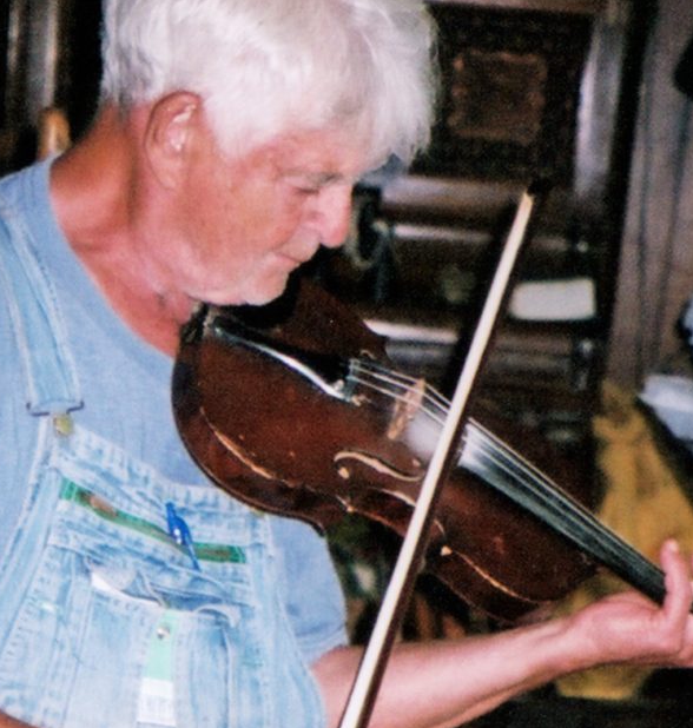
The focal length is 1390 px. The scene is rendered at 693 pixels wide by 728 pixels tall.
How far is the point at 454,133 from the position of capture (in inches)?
128

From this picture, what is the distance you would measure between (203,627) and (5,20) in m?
2.39

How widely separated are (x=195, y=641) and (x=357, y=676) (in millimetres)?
195

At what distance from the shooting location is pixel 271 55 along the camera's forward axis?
1.10 m

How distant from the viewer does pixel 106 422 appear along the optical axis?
111 cm

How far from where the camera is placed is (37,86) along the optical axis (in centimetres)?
321

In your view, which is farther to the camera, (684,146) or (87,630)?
(684,146)

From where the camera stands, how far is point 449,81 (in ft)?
10.6

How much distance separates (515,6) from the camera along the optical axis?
3.18 meters

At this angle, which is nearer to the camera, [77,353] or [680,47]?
[77,353]

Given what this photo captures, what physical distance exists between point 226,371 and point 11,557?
0.30 m

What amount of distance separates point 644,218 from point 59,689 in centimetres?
296

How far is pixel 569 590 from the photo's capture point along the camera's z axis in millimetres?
1433

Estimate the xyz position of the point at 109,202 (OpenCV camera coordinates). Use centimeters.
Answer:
(-21, -14, 119)

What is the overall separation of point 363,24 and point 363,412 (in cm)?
40

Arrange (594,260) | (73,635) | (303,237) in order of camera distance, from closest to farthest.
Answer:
(73,635) → (303,237) → (594,260)

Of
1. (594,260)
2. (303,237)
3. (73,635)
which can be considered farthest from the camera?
(594,260)

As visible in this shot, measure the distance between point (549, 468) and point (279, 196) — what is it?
1.54ft

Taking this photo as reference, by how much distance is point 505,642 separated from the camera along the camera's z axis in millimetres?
1296

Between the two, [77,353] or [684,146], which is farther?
[684,146]

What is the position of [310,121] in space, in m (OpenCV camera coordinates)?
(-0.03, -0.20, 1.13)

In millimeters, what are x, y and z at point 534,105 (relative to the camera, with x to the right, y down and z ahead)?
(433, -597, 3248)

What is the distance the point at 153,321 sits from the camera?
1.21 meters
